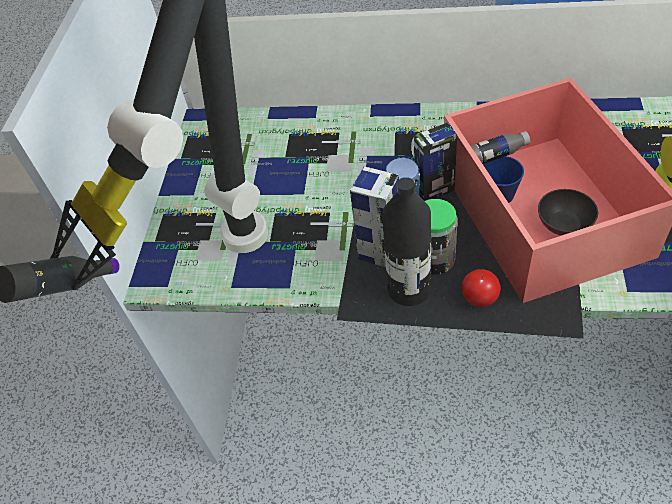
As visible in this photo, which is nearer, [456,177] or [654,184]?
[654,184]

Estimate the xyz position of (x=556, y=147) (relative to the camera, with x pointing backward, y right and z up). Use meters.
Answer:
(-1.627, 0.519, 0.246)

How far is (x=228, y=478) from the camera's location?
212.2cm

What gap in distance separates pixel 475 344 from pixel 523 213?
2.967ft

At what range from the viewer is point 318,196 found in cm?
161.1

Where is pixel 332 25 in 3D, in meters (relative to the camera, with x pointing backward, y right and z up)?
(-1.723, -0.009, 0.565)

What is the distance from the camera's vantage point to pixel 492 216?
1.391 m

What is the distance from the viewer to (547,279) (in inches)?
52.59

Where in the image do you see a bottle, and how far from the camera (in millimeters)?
(43, 277), 1133 millimeters

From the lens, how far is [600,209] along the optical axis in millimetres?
1498

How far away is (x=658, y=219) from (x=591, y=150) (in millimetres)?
272

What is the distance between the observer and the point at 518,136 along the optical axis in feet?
4.903

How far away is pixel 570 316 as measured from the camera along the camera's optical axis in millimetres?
1345

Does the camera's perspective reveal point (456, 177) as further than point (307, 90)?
No

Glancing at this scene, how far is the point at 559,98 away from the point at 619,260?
40.6 cm

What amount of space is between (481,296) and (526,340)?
1066 mm

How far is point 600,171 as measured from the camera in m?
1.502

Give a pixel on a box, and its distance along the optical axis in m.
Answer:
[436,161], 1.478 m
